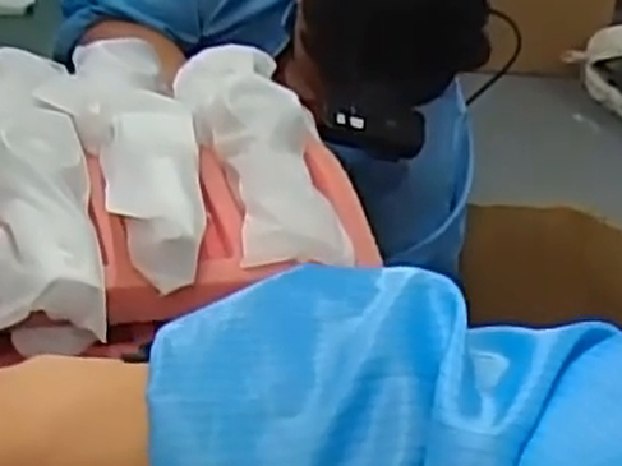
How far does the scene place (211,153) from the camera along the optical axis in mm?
720

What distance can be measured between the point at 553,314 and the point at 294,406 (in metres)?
0.996

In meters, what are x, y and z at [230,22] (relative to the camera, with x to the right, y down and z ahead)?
(-0.087, -0.224, 1.082)

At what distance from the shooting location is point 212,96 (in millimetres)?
697

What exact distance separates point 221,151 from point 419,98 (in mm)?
360

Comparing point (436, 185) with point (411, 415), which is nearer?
point (411, 415)

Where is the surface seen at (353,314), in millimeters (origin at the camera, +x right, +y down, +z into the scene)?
(16, 31, 381)

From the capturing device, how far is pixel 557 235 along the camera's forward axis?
1.301m

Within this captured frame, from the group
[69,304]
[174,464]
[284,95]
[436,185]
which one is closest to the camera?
[174,464]

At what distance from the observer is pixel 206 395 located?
13.56 inches

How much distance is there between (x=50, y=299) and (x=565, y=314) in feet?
2.919

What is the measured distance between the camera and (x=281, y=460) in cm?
33.9

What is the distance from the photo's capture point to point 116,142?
25.14 inches

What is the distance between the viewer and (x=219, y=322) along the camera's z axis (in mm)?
370

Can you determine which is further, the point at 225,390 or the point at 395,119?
the point at 395,119

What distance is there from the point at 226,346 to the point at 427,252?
2.887 feet

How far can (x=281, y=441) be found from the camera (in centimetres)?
34.2

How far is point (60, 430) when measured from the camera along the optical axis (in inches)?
13.25

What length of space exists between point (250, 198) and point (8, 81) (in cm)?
20.5

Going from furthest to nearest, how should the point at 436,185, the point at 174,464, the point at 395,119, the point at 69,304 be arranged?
the point at 436,185
the point at 395,119
the point at 69,304
the point at 174,464

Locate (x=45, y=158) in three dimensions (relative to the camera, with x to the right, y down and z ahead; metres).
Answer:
(-0.165, -0.046, 0.610)

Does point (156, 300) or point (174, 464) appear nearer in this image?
point (174, 464)

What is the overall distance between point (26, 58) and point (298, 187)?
0.247m
